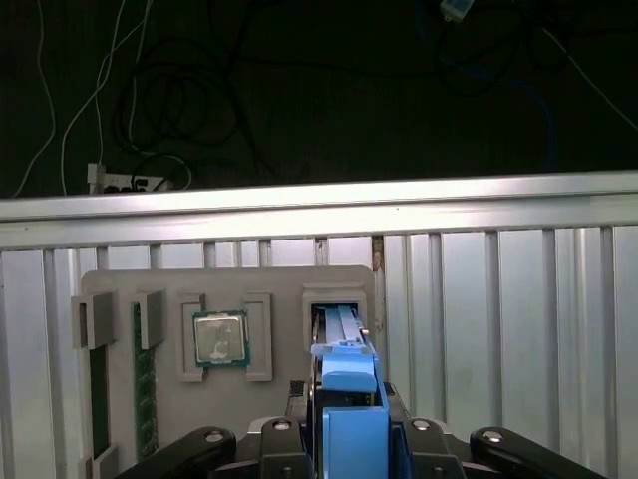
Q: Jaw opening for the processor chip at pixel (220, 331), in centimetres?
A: It measures about 3.4 cm.
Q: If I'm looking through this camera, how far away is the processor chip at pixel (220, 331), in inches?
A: It's roughly 10.2 in from the lens.
